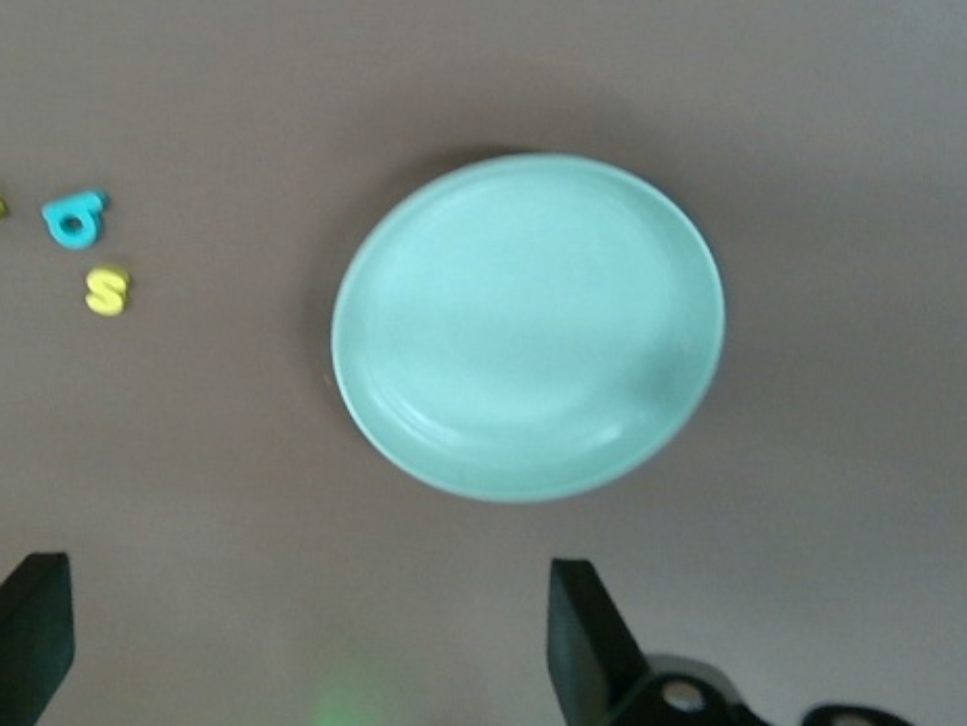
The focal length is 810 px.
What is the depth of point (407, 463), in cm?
44.8
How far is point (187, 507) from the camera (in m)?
0.496
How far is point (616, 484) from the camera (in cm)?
47.9
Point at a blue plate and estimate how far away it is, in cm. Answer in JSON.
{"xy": [530, 308], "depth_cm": 42.6}
